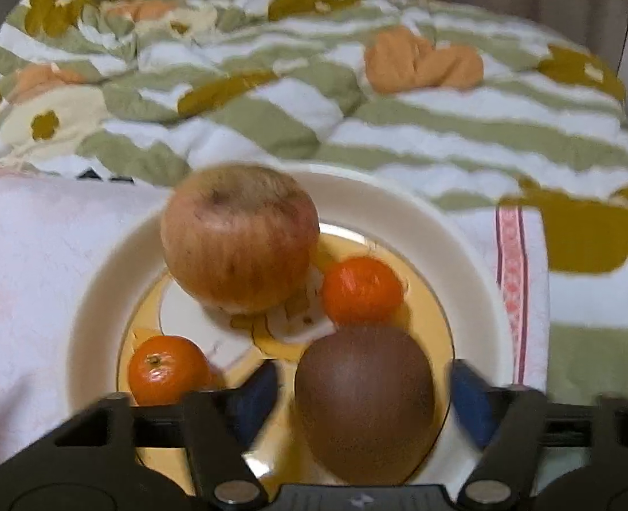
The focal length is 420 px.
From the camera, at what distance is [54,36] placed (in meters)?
0.864

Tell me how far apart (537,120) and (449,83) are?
0.561ft

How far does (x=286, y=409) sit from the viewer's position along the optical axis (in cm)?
17.9

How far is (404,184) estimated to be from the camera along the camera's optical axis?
0.482 m

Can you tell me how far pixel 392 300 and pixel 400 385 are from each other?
0.175ft

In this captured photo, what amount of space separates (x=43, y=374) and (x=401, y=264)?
212 mm

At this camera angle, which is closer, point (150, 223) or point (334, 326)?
point (334, 326)

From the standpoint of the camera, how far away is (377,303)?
18.2 cm

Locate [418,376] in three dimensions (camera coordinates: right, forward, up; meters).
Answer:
(0.035, 0.139, -0.041)

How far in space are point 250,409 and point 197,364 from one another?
72 mm

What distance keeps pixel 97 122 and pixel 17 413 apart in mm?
654

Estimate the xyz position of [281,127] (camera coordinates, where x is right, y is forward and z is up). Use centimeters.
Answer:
(-4.7, 58.1, 17.8)

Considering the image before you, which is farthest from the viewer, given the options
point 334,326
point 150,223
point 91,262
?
point 91,262

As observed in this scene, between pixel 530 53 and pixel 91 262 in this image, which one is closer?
pixel 91 262

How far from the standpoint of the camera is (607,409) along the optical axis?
2.77 inches

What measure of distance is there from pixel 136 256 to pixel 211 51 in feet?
2.471

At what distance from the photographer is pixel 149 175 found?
1.738 feet

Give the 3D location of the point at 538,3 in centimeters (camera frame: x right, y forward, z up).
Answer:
(64.5, 98.3, 76.5)

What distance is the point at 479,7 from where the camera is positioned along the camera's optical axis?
1054mm

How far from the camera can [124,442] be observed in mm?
68

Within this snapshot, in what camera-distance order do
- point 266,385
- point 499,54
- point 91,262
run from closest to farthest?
point 266,385 < point 91,262 < point 499,54

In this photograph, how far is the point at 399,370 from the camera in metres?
0.138
